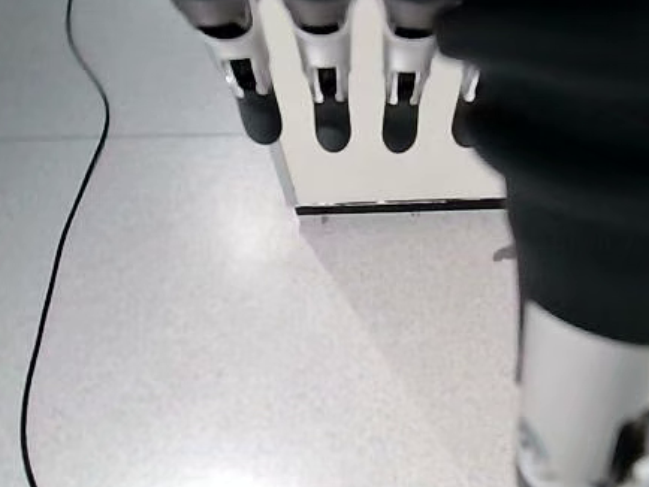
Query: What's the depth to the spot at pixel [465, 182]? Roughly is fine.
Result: 0.55m.
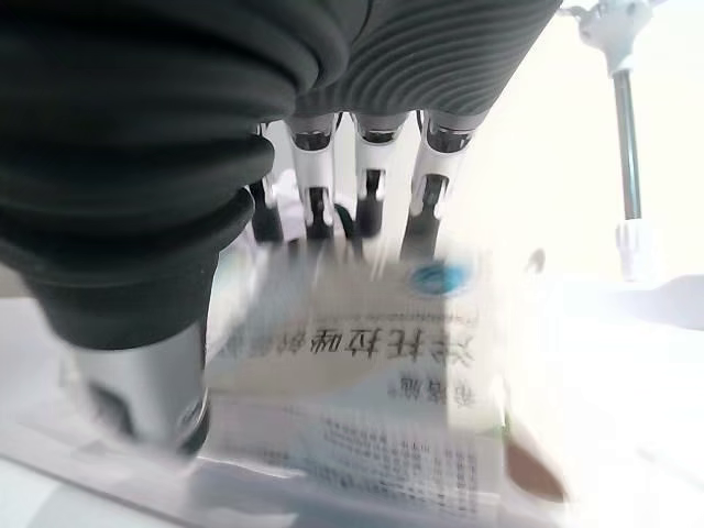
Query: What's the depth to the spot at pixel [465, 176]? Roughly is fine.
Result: 0.56m.
